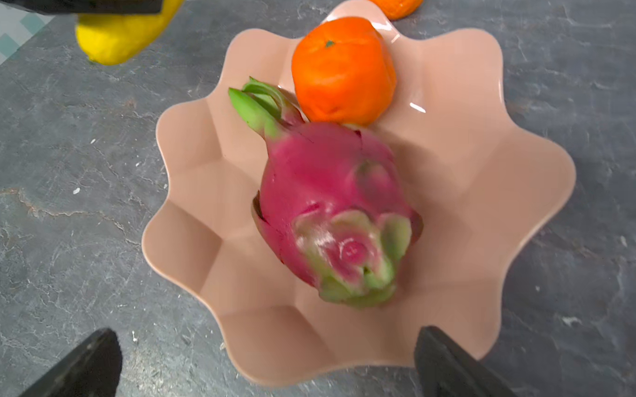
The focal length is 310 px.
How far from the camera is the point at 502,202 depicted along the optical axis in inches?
7.65

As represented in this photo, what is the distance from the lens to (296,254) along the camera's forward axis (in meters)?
0.163

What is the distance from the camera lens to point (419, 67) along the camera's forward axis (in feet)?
0.802

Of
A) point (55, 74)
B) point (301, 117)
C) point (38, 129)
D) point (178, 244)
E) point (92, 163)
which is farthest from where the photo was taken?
point (55, 74)

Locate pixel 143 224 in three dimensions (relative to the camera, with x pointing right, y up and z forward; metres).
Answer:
(-0.162, -0.022, 0.270)

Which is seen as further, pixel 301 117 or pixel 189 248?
pixel 301 117

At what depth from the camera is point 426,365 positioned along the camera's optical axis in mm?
101

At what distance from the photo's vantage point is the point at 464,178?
0.221 meters

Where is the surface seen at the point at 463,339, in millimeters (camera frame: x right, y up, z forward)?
(61, -57, 155)

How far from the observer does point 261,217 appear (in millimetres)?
186

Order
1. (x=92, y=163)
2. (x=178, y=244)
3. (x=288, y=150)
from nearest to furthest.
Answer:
(x=288, y=150) → (x=178, y=244) → (x=92, y=163)

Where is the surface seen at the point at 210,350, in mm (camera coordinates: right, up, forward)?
(-78, -101, 224)

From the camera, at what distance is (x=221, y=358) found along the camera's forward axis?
22.2 centimetres

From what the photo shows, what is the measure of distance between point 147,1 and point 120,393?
26.7cm

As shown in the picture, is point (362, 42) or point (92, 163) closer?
point (362, 42)

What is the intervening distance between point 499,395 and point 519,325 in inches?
6.40

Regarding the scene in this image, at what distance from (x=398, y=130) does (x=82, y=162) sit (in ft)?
1.078

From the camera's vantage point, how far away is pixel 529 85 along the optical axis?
278 millimetres

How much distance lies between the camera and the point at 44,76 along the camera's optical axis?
1.257 feet

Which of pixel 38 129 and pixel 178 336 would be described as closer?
pixel 178 336

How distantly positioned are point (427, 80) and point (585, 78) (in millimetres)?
129

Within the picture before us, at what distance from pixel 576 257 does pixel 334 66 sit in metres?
0.187

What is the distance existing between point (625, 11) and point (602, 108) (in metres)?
0.101
